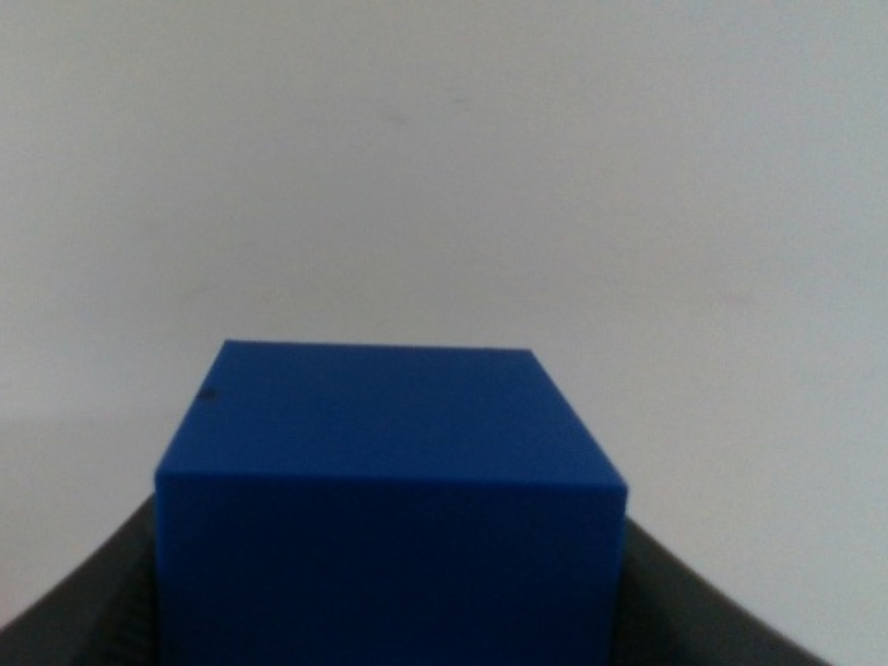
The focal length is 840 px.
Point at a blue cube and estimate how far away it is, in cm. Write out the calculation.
Location: (393, 487)
Endpoints: (156, 504), (624, 504)
Size in pixels = 624 - 156 = 468 px
Physical size: about 5.9 cm
Depth = focal length * physical size / size in pixels = 840 * 5.9 / 468 = 10.6 cm
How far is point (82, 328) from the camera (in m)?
0.404
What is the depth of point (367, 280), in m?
0.391
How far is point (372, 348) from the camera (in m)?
0.189
